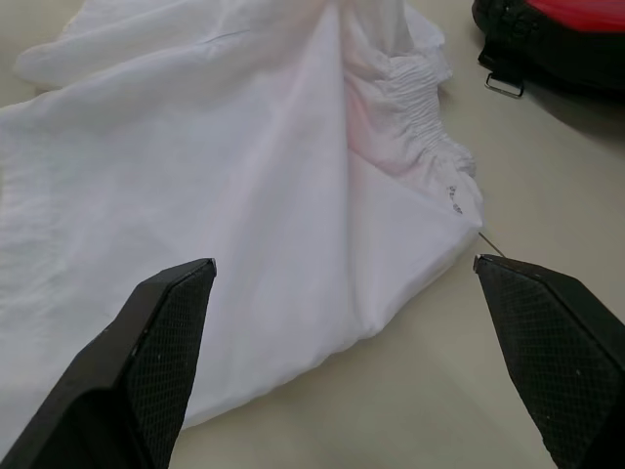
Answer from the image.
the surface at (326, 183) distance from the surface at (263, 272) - 6 cm.
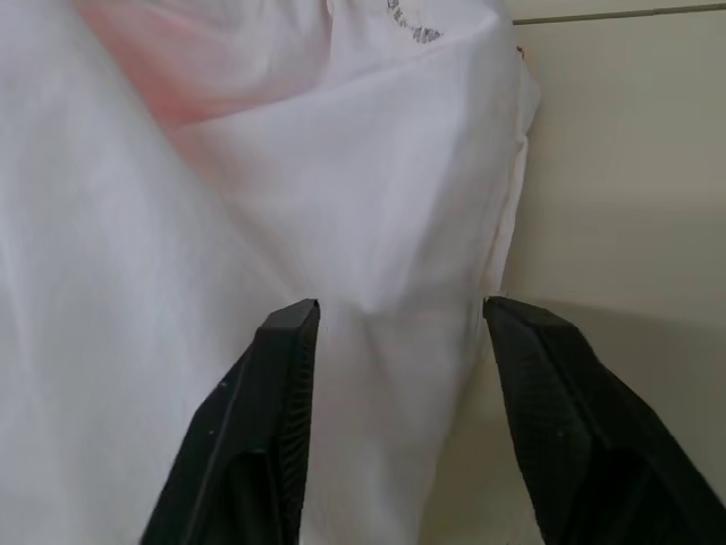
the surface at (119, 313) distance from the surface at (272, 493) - 6 cm.
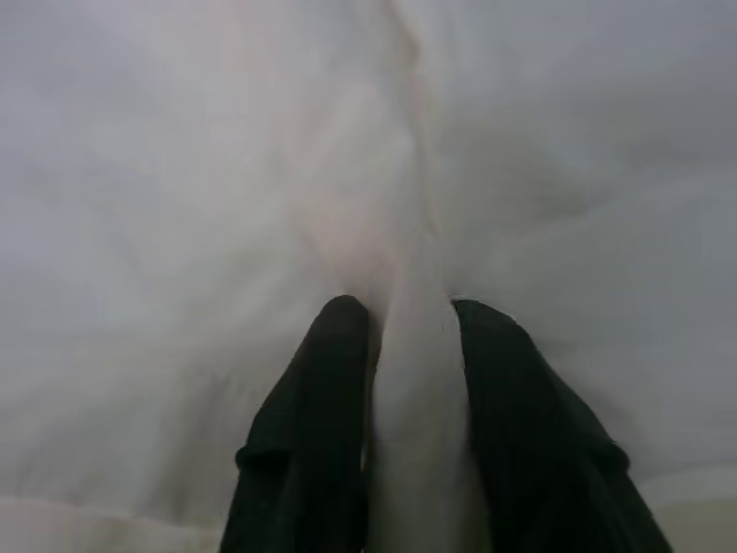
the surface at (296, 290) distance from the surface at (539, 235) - 5 cm.
